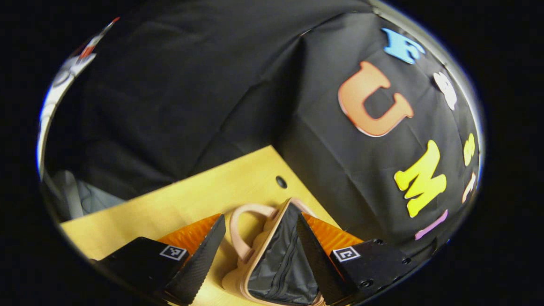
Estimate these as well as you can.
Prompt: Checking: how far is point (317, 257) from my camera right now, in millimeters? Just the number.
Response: 73

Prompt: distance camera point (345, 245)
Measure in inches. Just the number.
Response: 3

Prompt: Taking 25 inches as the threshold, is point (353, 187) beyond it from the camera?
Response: No

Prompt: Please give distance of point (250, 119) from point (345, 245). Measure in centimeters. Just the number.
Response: 55

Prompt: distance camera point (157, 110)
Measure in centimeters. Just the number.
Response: 38

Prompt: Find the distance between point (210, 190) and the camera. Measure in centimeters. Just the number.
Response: 25

